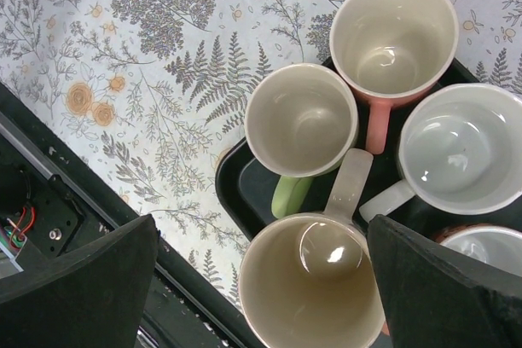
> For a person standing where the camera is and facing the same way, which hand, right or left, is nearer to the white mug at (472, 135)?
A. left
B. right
B
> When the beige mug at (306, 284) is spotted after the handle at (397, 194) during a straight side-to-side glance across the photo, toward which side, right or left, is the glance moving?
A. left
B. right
A
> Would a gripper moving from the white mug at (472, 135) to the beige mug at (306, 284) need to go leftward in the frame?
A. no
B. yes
B
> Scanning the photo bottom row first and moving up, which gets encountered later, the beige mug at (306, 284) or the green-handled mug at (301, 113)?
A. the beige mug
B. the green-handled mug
B
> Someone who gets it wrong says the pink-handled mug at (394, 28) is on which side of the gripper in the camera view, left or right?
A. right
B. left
B
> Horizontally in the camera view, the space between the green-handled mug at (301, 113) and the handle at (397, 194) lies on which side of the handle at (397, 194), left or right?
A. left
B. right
A
